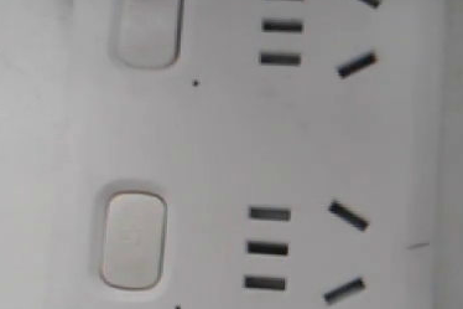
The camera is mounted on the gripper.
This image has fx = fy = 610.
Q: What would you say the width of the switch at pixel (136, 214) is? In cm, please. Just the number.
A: 1.1
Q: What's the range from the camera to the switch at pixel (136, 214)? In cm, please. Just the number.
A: 11.3
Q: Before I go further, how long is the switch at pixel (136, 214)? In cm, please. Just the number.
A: 1.8
